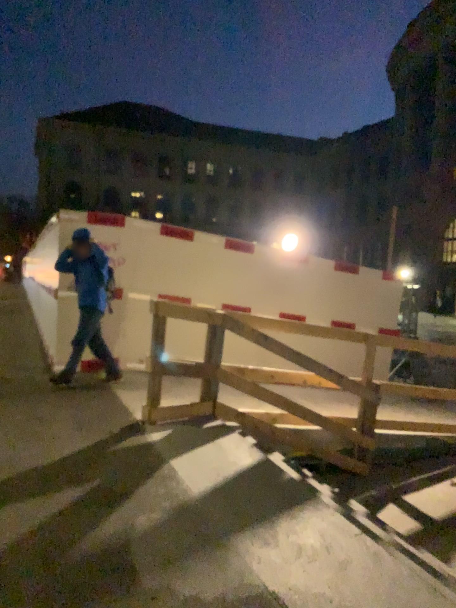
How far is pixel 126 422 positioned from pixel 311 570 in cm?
245

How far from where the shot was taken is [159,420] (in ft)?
14.7

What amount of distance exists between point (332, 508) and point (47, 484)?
175cm

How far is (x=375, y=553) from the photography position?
2475 mm

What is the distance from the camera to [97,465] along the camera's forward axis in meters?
3.48

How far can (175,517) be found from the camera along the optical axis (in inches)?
109

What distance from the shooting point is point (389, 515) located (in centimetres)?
441

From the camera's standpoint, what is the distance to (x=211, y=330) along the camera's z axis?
15.4 ft

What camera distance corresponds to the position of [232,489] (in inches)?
124

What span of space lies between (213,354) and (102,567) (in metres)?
2.57

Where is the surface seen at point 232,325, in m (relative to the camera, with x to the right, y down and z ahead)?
(0.05, 0.26, 4.69)

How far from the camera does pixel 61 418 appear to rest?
454 centimetres

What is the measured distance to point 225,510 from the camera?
287 centimetres

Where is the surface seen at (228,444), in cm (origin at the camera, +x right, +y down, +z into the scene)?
(1, 113, 393)

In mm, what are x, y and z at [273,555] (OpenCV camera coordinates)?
(219, 1226, 2424)
